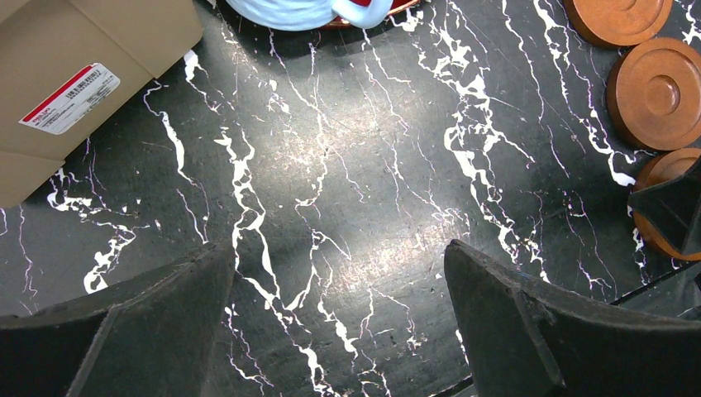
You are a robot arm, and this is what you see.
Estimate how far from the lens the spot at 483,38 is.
32.6cm

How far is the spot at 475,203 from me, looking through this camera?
32.4cm

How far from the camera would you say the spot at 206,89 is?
29.1cm

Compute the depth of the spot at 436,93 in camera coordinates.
32.0cm

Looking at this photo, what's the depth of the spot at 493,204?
32.6cm

